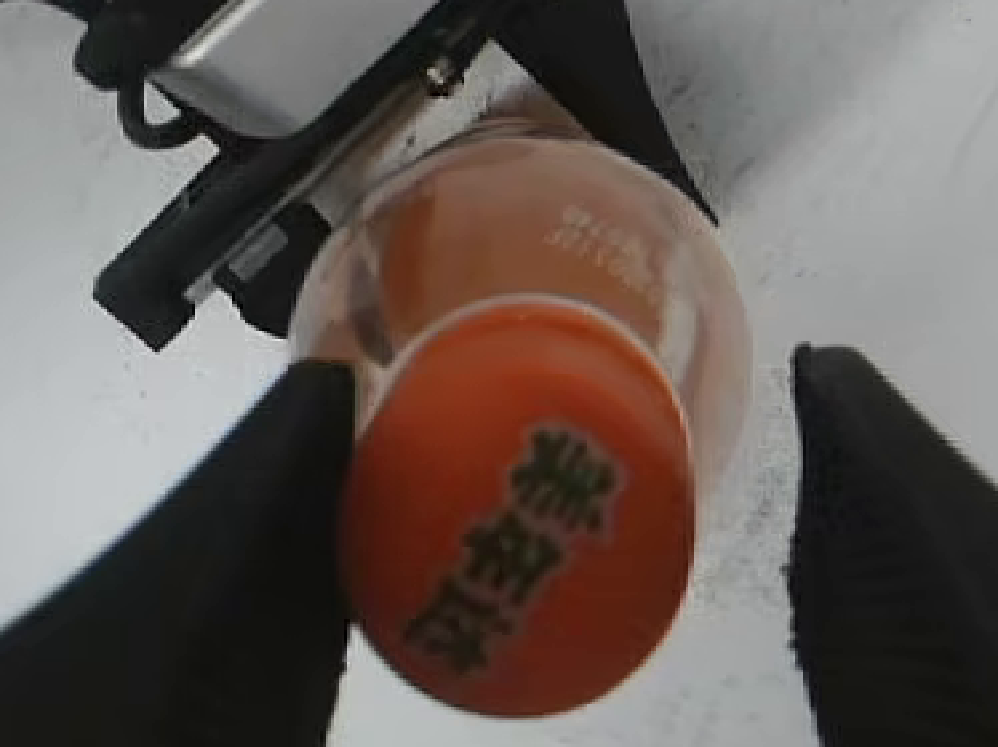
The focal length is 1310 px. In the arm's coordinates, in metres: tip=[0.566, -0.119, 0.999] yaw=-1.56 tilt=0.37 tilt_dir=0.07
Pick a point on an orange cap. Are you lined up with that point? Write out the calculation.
Orange cap: pixel (519, 494)
Where the gripper would land: (580, 459)
Gap right in the picture ≈ -0.005 m
Gap up in the picture ≈ 0.003 m
Picture right, in the arm's axes = (cos(yaw), sin(yaw)) = (cos(-1.56), sin(-1.56)) = (0.011, -1.000)
Picture up, in the arm's axes = (-sin(yaw), cos(yaw)) = (1.000, 0.011)
Move = gap right · picture right + gap up · picture up = -0.005 · (0.011, -1.000) + 0.003 · (1.000, 0.011) = (0.003, 0.005) m
Goal = tip + move = (0.566, -0.119) + (0.003, 0.005) = (0.569, -0.114) m
Distance to move = √(0.003² + 0.005²) = 0.006 m
Lined up (within 0.02 m)? 0.006 < 0.02, so yes
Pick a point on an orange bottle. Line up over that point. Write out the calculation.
Orange bottle: pixel (529, 302)
Where the gripper would land: (580, 459)
Gap right in the picture ≈ -0.004 m
Gap up in the picture ≈ 0.016 m
Picture right, in the arm's axes = (cos(yaw), sin(yaw)) = (cos(-1.56), sin(-1.56)) = (0.011, -1.000)
Picture up, in the arm's axes = (-sin(yaw), cos(yaw)) = (1.000, 0.011)
Move = gap right · picture right + gap up · picture up = -0.004 · (0.011, -1.000) + 0.016 · (1.000, 0.011) = (0.016, 0.004) m
Goal = tip + move = (0.566, -0.119) + (0.016, 0.004) = (0.582, -0.115) m
Distance to move = √(0.016² + 0.004²) = 0.016 m
Lined up before moving (within 0.02 m)? 0.016 < 0.02, so yes
